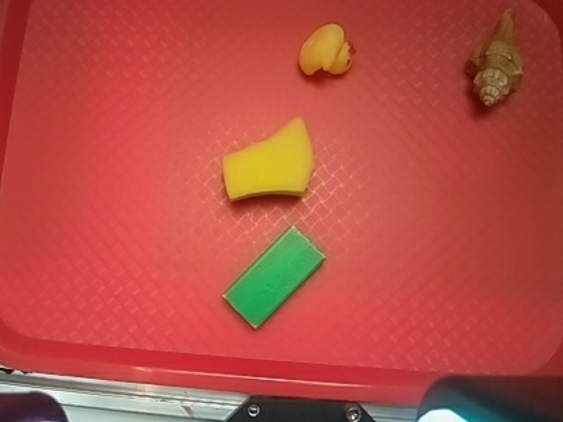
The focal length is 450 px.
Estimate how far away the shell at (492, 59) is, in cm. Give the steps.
Physical span: about 3.0 cm
Endpoints: (470, 64), (520, 54)
Apparent span = sqrt((520 - 470)^2 + (64 - 54)^2) = 51 px
Distance from the camera = focal length * physical span / apparent span = 450 * 3.0 / 51 = 26.5 cm
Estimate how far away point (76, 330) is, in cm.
28.4
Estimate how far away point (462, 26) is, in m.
0.30
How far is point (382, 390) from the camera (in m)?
0.26
